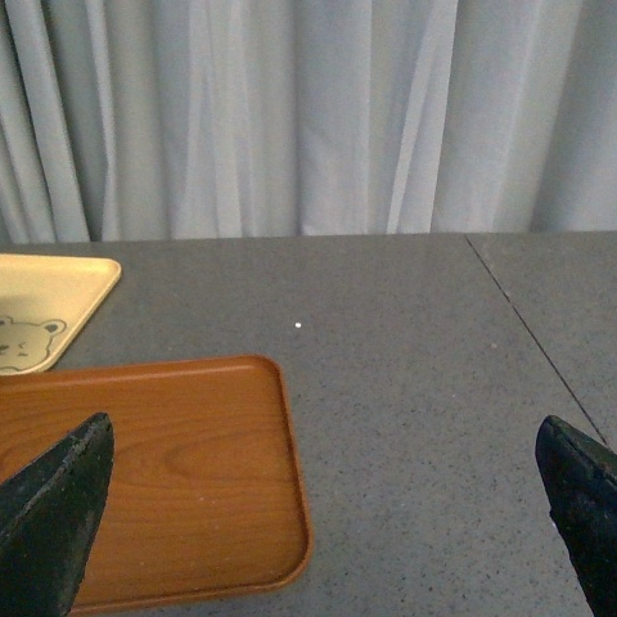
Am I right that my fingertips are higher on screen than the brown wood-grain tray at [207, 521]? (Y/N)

Y

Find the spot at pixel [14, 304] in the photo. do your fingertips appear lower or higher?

lower

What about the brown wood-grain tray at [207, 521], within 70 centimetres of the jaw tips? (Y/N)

Y

